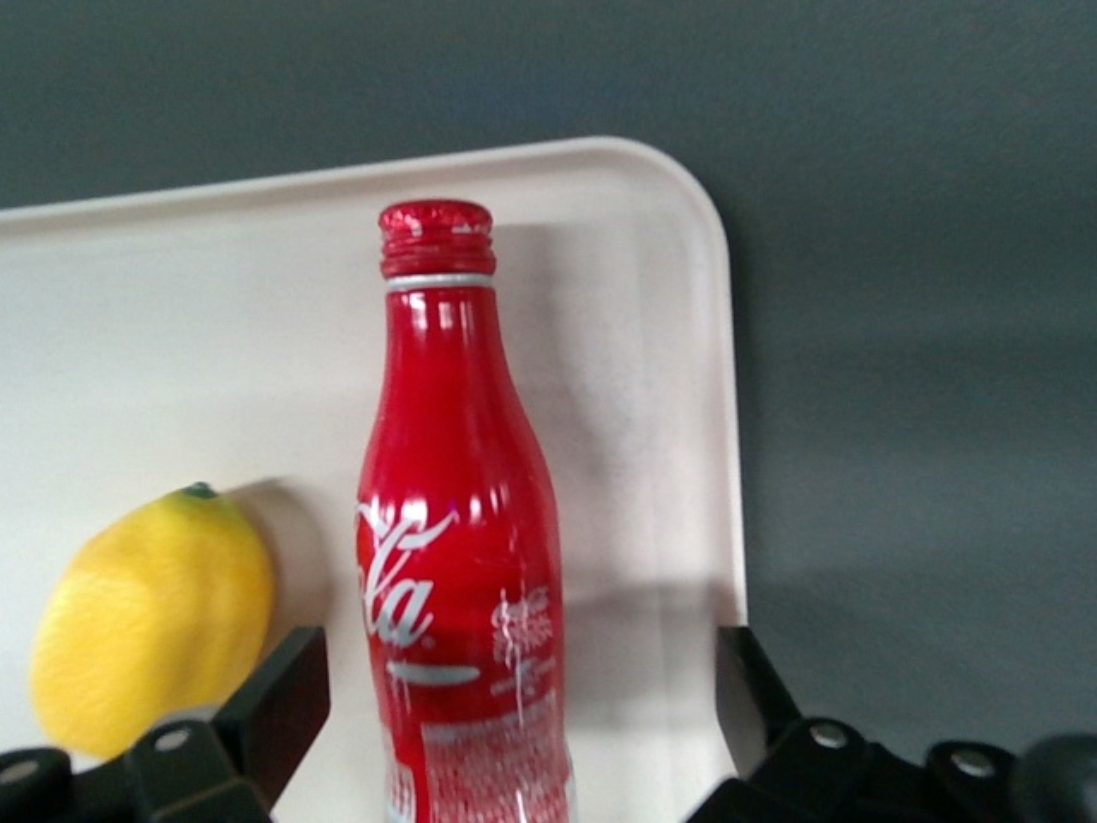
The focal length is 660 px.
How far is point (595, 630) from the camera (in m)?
0.201
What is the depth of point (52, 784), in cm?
9.0
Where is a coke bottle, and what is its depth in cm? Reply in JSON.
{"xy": [458, 532], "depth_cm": 14.4}
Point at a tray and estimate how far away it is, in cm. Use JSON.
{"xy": [192, 333], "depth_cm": 20.9}
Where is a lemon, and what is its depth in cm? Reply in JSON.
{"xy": [158, 612], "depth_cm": 16.9}
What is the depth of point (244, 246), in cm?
20.4
